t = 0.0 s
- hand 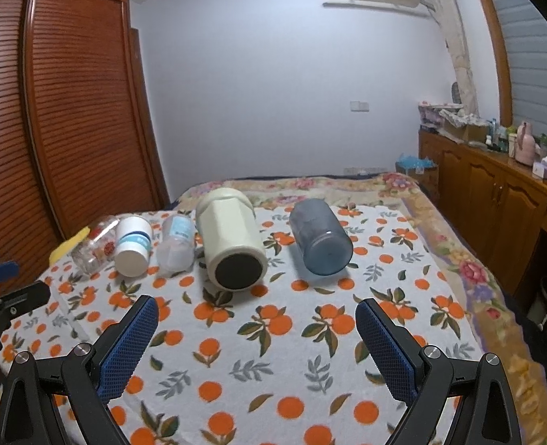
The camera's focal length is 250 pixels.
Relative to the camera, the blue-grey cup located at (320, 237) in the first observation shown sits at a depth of 11 inches.
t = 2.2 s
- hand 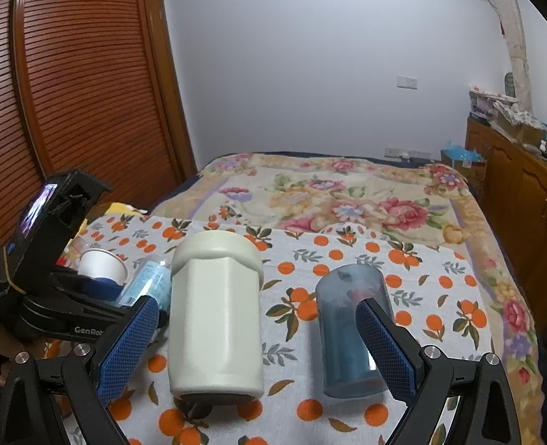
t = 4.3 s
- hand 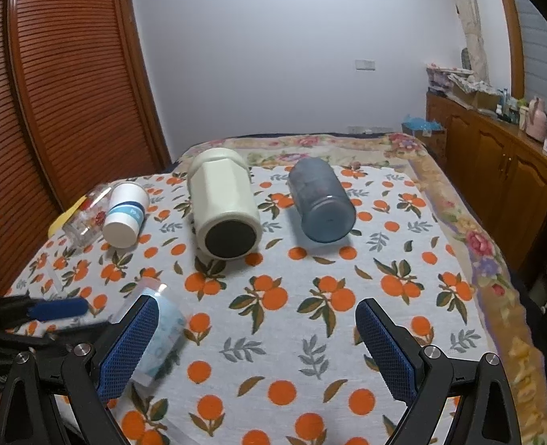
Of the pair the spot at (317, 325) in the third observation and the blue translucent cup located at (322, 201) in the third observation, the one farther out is the blue translucent cup located at (322, 201) in the third observation.
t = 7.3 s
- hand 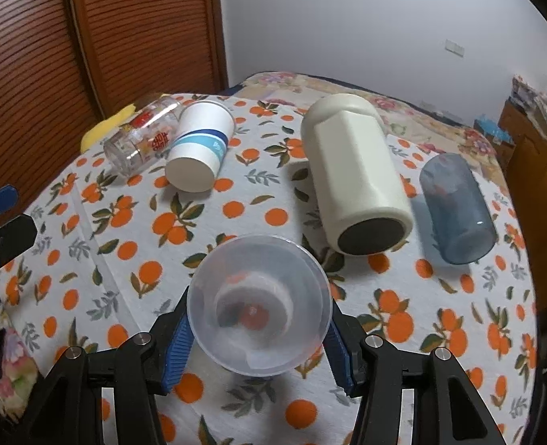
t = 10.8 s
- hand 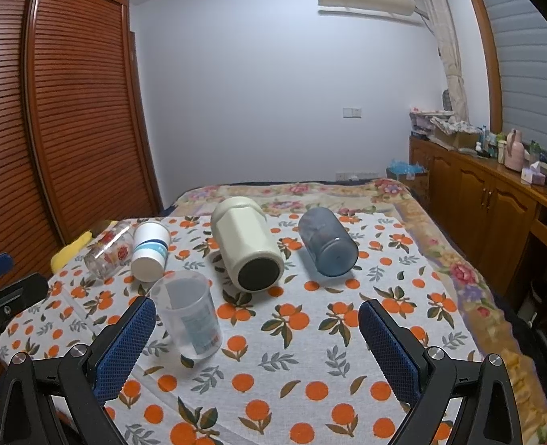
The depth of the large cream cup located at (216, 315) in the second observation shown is 6 inches.
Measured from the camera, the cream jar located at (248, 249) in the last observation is 11 inches away.
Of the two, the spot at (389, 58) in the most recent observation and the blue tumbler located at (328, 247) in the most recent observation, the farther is the spot at (389, 58) in the most recent observation.
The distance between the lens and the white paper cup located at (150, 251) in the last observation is 13 inches.
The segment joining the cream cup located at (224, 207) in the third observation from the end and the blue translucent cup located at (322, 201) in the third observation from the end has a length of 4 inches.
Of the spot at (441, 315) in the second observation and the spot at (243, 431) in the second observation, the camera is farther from the spot at (441, 315) in the second observation.
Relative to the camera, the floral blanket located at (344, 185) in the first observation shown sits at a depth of 53 inches.
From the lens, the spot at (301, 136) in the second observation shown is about 79 inches away.
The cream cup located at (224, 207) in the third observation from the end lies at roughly 9 inches from the camera.
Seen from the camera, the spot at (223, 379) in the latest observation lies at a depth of 8 inches.
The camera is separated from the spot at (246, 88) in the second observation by 73 inches.
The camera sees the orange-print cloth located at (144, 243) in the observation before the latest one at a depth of 8 inches.
